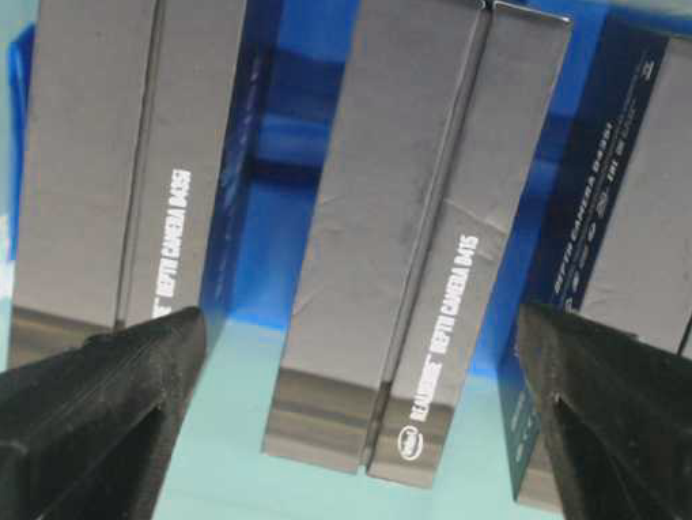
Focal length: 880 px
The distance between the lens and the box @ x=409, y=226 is 24.4 centimeters.
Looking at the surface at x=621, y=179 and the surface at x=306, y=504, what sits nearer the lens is the surface at x=621, y=179.
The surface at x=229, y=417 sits 36.2 centimeters from the camera.
